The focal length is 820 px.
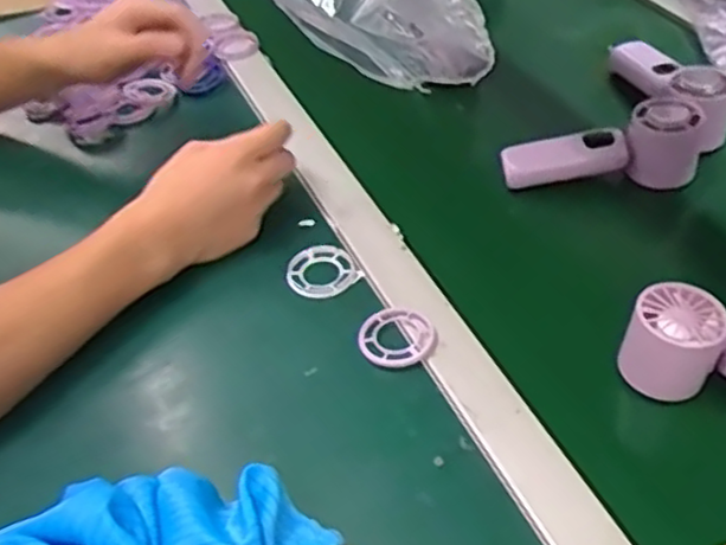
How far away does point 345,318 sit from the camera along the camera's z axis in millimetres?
595

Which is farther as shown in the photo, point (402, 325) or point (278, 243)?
point (278, 243)

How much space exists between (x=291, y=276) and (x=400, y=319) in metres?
0.094

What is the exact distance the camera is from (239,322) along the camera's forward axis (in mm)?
590

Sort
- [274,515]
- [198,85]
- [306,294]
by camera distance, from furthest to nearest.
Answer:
[198,85], [306,294], [274,515]

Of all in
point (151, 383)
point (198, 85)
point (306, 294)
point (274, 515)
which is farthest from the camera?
point (198, 85)

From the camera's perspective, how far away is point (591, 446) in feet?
1.890

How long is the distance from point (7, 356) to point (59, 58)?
28.1cm

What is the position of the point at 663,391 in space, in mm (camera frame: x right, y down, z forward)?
(189, 75, 525)

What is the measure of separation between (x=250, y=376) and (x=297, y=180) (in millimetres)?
176

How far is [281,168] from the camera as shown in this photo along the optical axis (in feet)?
2.118

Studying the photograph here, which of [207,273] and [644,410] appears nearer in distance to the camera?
[644,410]

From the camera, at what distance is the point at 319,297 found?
611 mm

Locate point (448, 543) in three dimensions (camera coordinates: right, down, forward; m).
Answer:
(0.048, 0.153, 0.464)

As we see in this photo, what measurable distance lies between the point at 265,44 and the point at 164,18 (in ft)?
0.703

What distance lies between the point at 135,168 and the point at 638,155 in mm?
447

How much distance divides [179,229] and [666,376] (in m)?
0.348

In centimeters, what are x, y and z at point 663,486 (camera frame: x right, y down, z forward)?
(20.1, 14.3, 55.8)

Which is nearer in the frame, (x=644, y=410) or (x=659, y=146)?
(x=644, y=410)

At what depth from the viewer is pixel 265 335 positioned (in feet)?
1.899

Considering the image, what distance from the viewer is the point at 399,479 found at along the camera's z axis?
19.42 inches

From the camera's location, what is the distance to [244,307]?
23.68 inches

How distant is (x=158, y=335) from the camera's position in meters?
0.588
